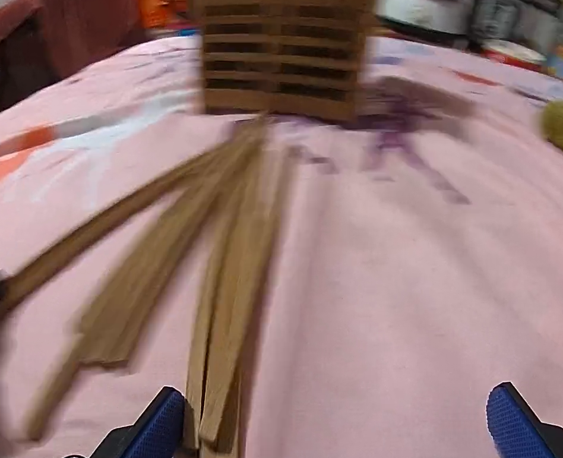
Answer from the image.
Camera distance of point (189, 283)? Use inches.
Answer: 6.1
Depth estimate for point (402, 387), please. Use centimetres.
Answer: 11.5
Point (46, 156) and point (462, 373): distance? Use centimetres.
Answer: 33.8
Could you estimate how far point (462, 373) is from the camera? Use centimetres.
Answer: 11.7
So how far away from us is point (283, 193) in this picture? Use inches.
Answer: 8.2
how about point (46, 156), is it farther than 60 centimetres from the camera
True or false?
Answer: false
